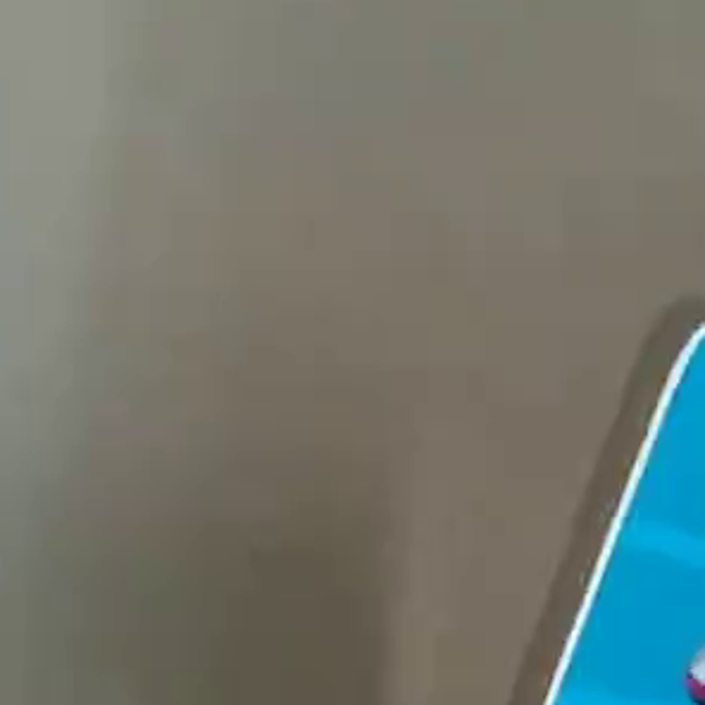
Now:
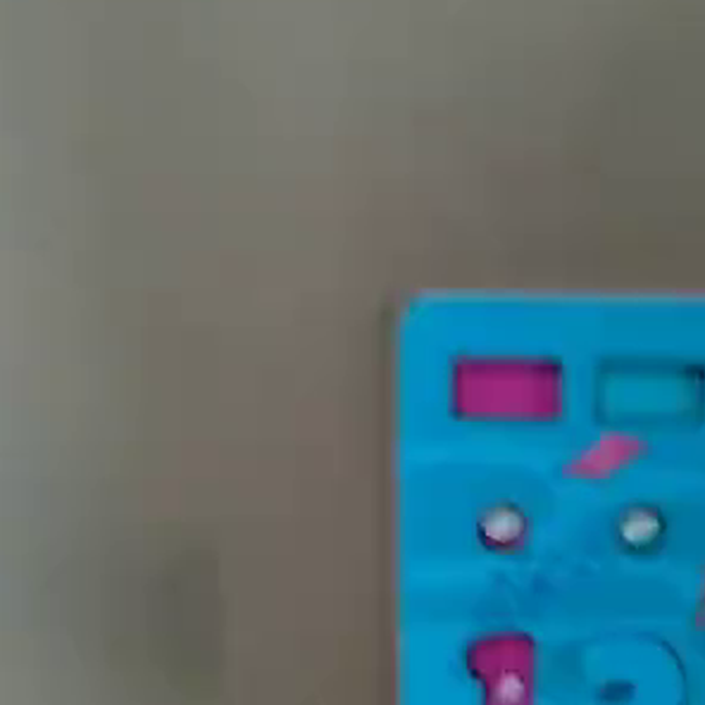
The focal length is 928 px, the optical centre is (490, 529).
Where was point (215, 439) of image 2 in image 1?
[358, 421]
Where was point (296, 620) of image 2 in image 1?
out of view
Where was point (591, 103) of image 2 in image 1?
out of view
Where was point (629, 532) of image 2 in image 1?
out of view
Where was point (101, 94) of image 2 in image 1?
out of view
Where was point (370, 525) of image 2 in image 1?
[533, 612]
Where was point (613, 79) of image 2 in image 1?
out of view
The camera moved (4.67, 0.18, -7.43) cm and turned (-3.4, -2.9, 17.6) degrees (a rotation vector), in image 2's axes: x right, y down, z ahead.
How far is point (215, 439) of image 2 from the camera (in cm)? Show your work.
Same point in image 1: (358, 421)
Lens distortion: small
With the camera's turn undone = (358, 421) rotated by (3.4, 2.9, -17.6) degrees = (369, 405)
Shift in x = 369 - 215 = 154 px
Pixels from centre = 369 - 490 = -121 px
Depth = (focal length × move right - pixels from centre × move ahead) / shift = (928 × 4.67 - (-121) × (-7.43)) / 154 = (4333.76 - 899.03) / 154 = 3434.73 / 154 = 22.3 cm
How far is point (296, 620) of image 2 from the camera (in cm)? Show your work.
Same point in image 1: out of view, so can't triangulate
Estimated depth ≈ 23.4 cm
